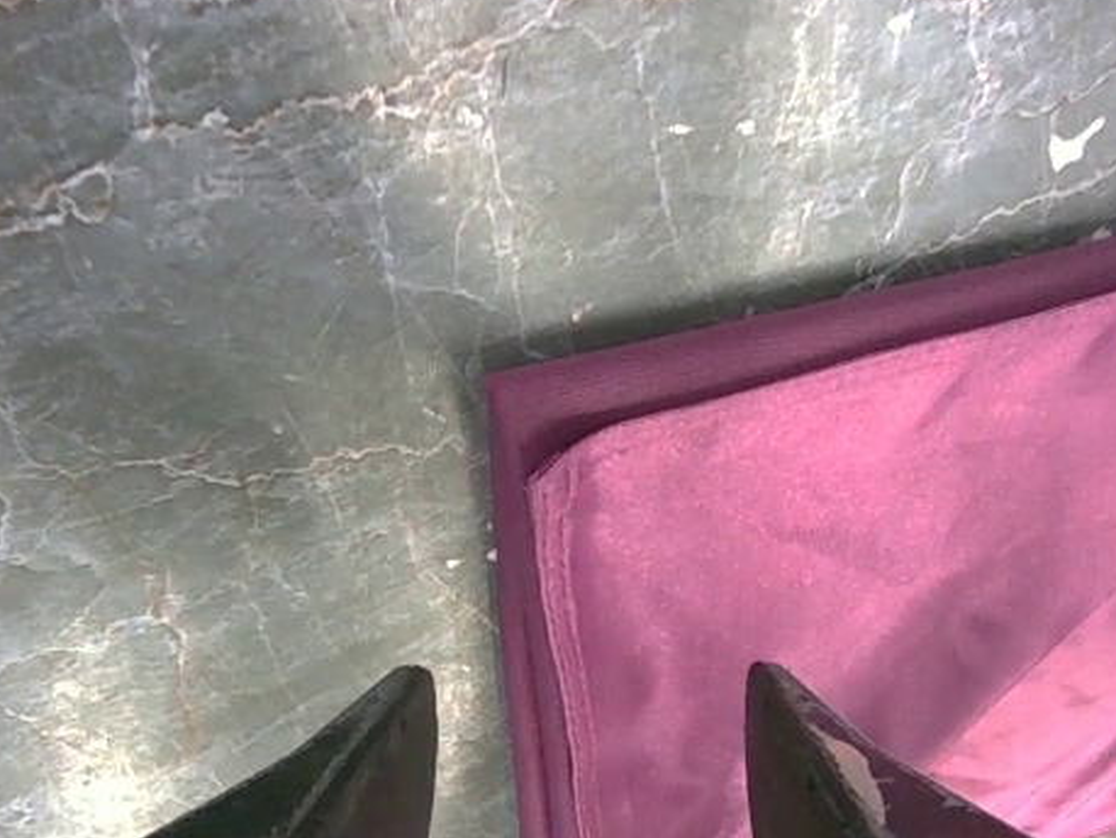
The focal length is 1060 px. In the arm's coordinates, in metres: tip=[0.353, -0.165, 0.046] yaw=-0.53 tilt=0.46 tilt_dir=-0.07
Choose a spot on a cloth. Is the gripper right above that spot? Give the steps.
Cloth: at (958, 488)
Going straight down, the gripper lands at: (512, 563)
Offset right in the picture ≈ 0.095 m
Offset up in the picture ≈ -0.015 m (measured in the arm's xy plane; from this camera angle, the point appears above the landing spot)
Picture right, in the arm's axes = (cos(yaw), sin(yaw)) = (cos(-0.53), sin(-0.53)) = (0.863, -0.506)
Picture up, in the arm's axes = (-sin(yaw), cos(yaw)) = (0.506, 0.863)
Move = offset right × picture right + offset up × picture up = 0.095 × (0.863, -0.506) + (-0.015) × (0.506, 0.863) = (0.074, -0.061) m
Goal = tip + move = (0.353, -0.165) + (0.074, -0.061) = (0.427, -0.226) m
Length of the move = √(0.074² + (-0.061)²) = 0.096 m
Lined up (within 0.02 m)? 0.096 ≥ 0.02, so no
